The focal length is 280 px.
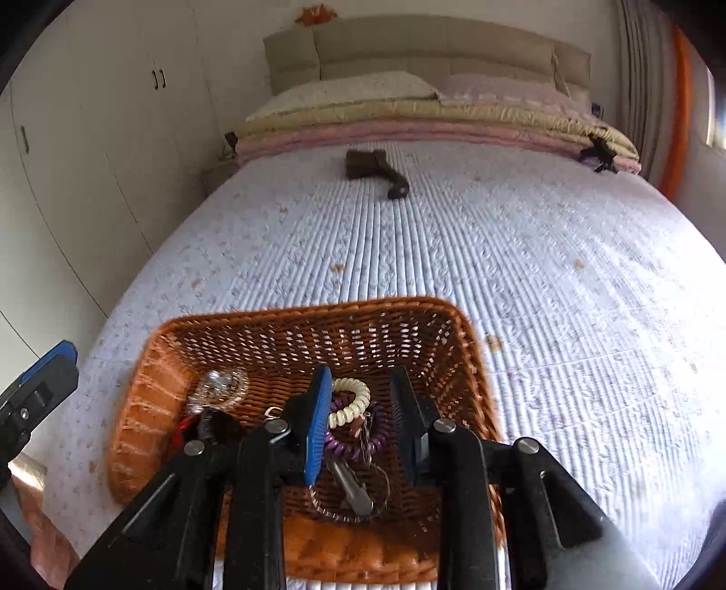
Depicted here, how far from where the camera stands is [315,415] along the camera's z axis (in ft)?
0.284

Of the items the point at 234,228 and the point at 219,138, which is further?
the point at 219,138

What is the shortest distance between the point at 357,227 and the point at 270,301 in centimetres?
18.3

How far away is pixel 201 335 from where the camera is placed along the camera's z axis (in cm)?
22.9

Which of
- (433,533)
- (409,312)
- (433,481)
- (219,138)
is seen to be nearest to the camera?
(433,481)

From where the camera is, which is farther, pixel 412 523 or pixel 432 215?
pixel 432 215

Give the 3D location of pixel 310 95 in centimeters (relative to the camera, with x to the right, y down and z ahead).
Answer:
(-19.2, -77.3, 82.5)

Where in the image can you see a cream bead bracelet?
[354, 407]

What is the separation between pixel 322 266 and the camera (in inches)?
14.24

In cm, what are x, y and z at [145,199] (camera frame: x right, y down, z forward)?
(-104.7, -49.7, 97.8)

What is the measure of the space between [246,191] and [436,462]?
717 mm

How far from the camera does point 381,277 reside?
33.2cm

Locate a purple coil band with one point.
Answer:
[358, 443]

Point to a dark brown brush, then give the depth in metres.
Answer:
(376, 170), 0.577 metres

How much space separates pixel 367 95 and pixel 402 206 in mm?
645

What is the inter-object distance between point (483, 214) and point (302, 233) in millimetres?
301

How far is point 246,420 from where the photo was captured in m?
0.204

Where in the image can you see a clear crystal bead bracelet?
(222, 386)

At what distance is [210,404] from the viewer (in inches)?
8.17

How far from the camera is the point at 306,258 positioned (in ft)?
1.242

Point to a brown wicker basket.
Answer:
[290,318]

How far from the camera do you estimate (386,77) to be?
0.818 meters
